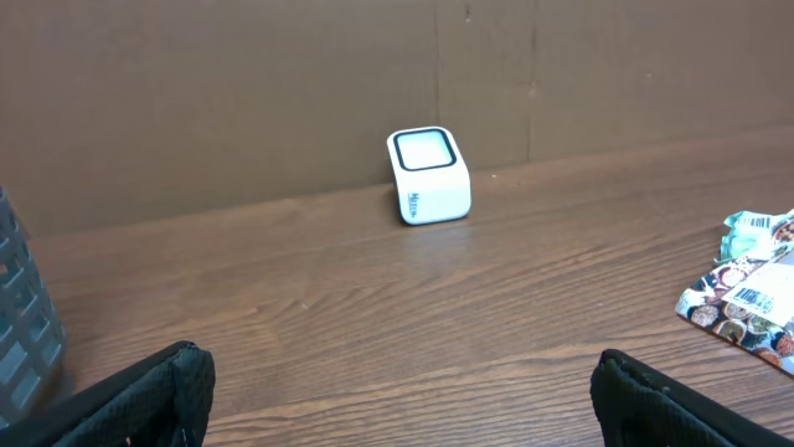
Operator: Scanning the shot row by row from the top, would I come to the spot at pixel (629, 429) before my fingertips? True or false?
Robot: False.
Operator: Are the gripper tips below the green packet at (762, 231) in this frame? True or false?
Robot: True.
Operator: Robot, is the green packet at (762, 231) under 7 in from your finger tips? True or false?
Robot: False.
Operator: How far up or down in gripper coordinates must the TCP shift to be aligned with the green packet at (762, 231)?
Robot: 3.9 in down.
